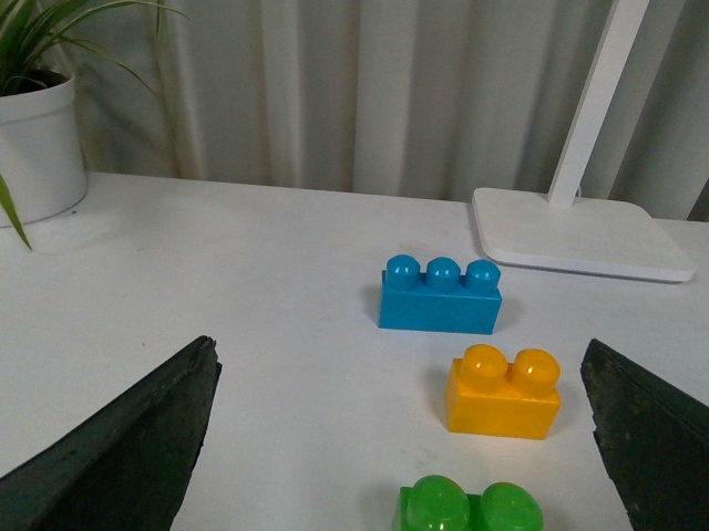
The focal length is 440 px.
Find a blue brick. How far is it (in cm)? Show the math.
Position in the image: (439, 299)
Edges: (381, 290), (501, 297)
Apparent span = √((501 − 381)² + (297 − 290)²) = 120 px
Physical span ≈ 9.5 cm
Distance from the camera = focal length × physical span ÷ apparent span = 440 × 9.5 ÷ 120 = 34.8 cm
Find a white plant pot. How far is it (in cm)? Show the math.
Position in the image: (42, 172)
Edges: (32, 91), (48, 215)
Apparent span = √((48 − 32)² + (215 − 91)²) = 125 px
Physical span ≈ 13.6 cm
Distance from the camera = focal length × physical span ÷ apparent span = 440 × 13.6 ÷ 125 = 47.9 cm
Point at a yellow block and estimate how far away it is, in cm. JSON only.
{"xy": [495, 397], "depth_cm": 26.8}
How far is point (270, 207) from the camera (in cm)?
55.3
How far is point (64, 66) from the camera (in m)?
0.57
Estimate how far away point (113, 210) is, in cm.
52.6
